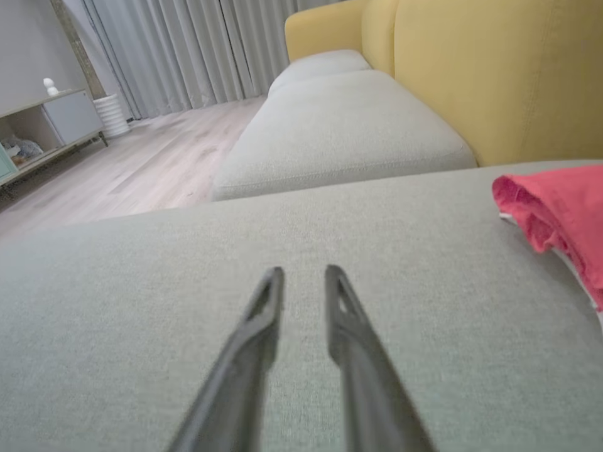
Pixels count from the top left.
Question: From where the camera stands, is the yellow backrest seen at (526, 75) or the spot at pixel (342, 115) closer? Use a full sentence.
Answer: Of the yellow backrest seen at (526, 75) and the spot at pixel (342, 115), the lower depth value goes to the yellow backrest seen at (526, 75).

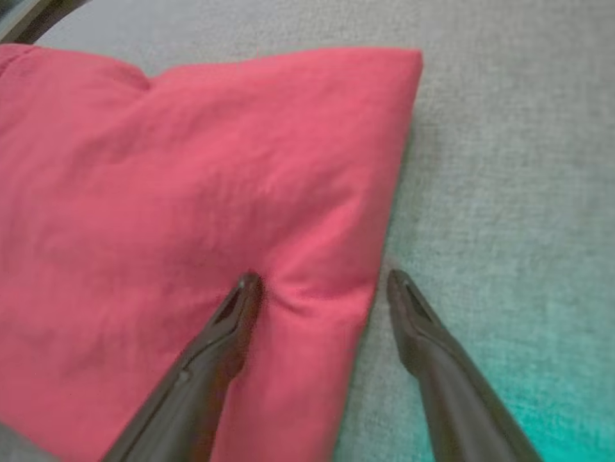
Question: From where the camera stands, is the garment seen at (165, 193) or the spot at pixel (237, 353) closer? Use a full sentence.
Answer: Of the garment seen at (165, 193) and the spot at pixel (237, 353), the lower depth value goes to the spot at pixel (237, 353).

